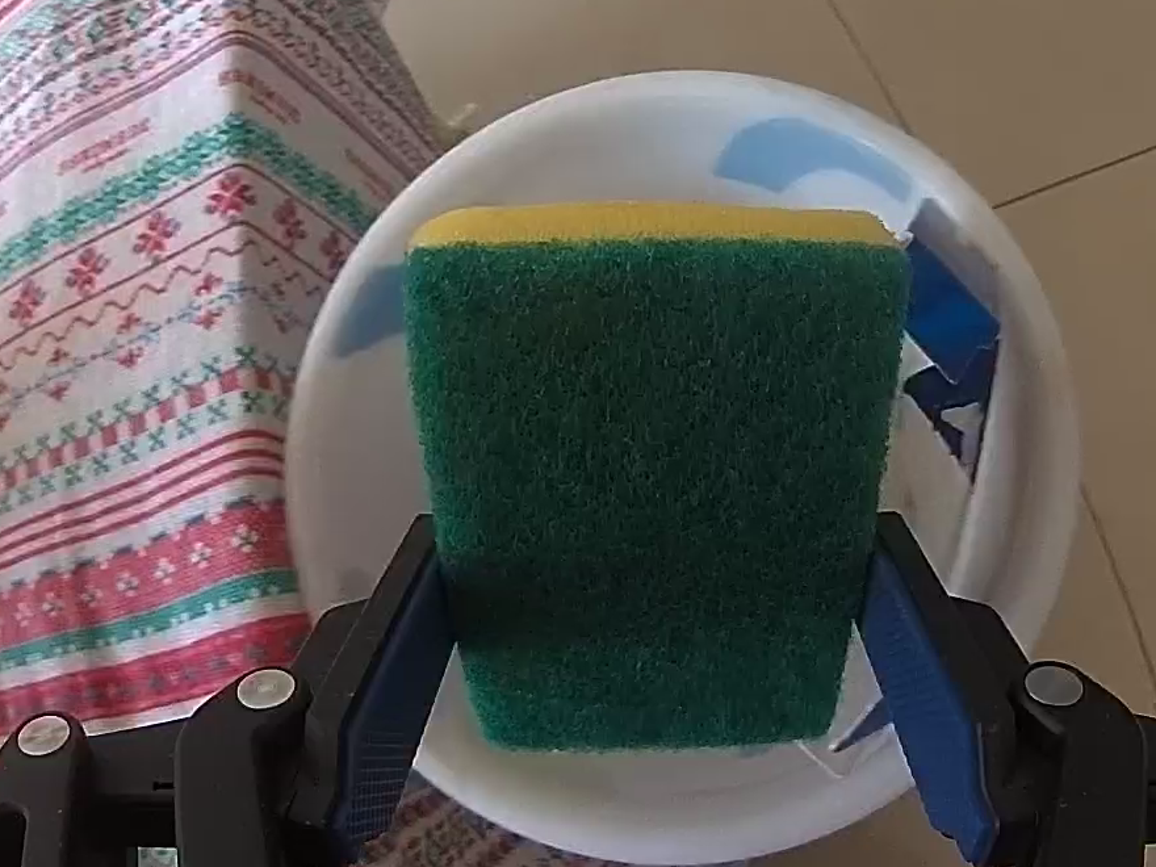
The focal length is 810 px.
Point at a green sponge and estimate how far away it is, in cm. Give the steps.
Pixel: (652, 398)
Edges: (427, 476), (880, 476)
Apparent span = 880 − 427 = 453 px
True span ≈ 5.8 cm
Depth = focal length × true span ÷ apparent span = 810 × 5.8 ÷ 453 = 10.4 cm
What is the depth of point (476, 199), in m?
0.207
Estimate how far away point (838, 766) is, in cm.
15.0
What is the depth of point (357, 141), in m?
0.295
